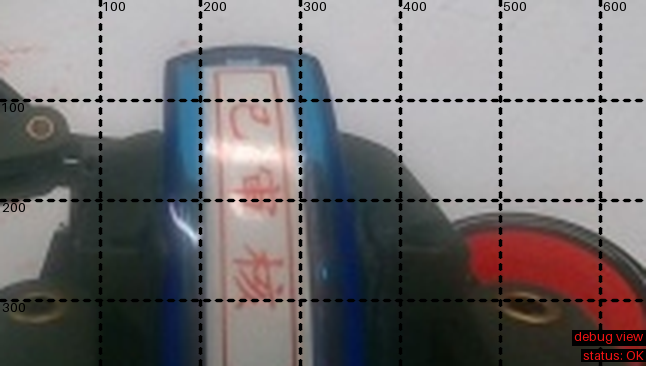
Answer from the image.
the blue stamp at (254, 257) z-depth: 83 millimeters
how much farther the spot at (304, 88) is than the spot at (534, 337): 24 millimeters
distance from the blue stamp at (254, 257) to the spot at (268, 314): 7 millimeters
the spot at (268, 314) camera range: 81 millimeters
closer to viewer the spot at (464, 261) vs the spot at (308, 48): the spot at (464, 261)
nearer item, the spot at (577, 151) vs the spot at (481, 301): the spot at (481, 301)
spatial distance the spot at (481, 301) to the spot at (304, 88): 36 millimeters
